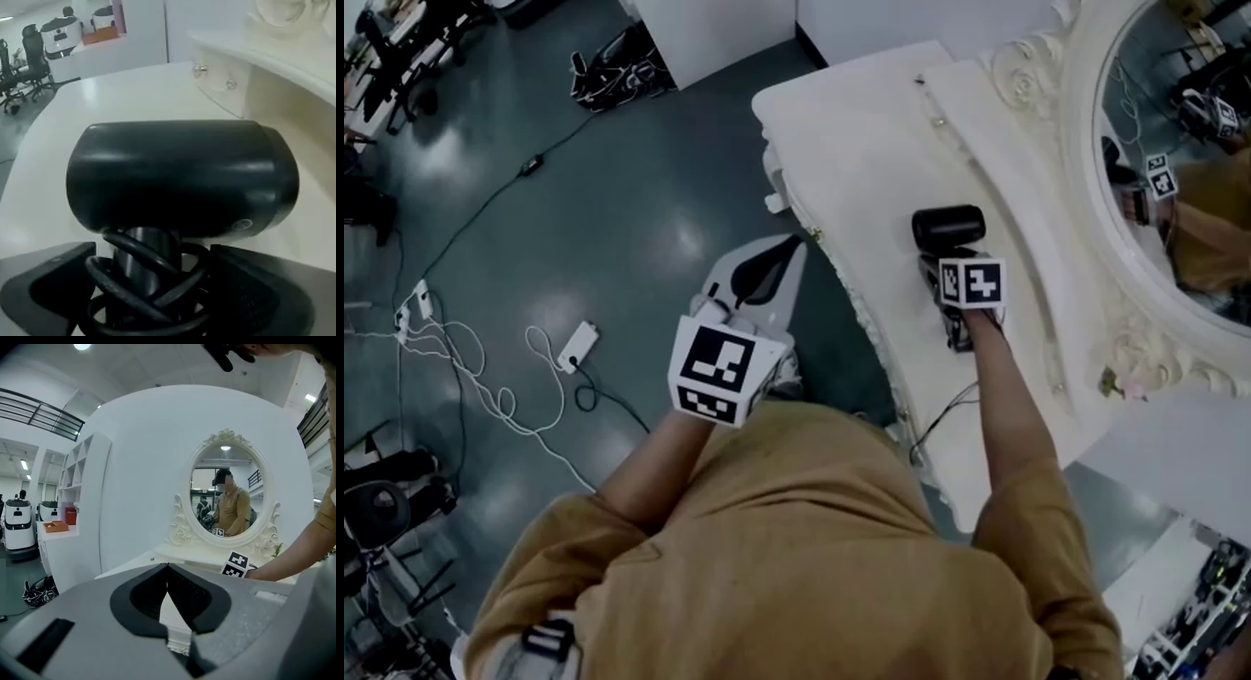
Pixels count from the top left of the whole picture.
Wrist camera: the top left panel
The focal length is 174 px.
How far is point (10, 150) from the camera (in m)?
1.759
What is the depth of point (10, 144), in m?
1.842
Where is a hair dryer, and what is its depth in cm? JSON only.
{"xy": [181, 177], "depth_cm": 7.3}
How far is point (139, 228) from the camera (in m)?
0.079
